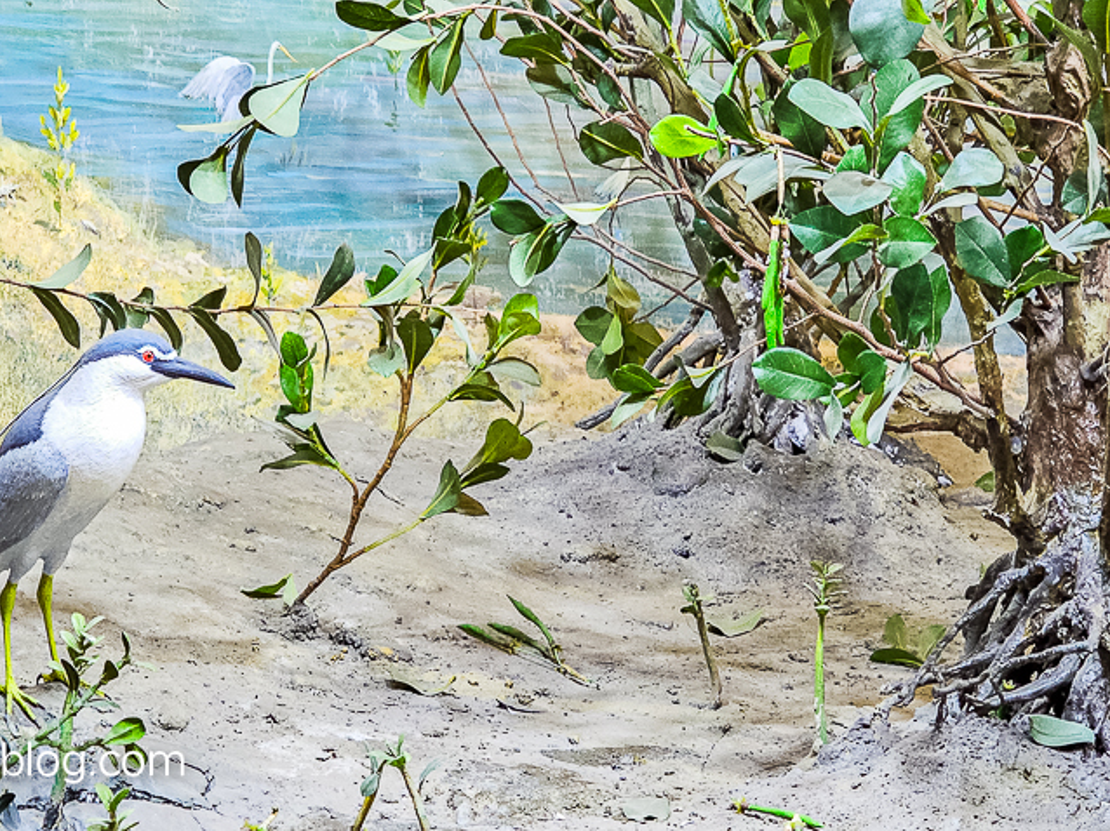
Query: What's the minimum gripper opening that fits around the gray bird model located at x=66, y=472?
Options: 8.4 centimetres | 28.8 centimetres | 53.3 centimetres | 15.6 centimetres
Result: 15.6 centimetres
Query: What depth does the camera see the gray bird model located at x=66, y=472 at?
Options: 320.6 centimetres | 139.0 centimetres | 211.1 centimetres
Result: 211.1 centimetres
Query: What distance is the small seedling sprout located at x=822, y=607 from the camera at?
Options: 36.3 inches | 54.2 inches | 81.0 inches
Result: 81.0 inches
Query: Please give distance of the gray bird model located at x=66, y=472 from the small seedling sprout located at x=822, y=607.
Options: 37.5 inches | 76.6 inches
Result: 37.5 inches
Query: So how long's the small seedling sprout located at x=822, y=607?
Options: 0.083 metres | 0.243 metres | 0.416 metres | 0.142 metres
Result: 0.243 metres
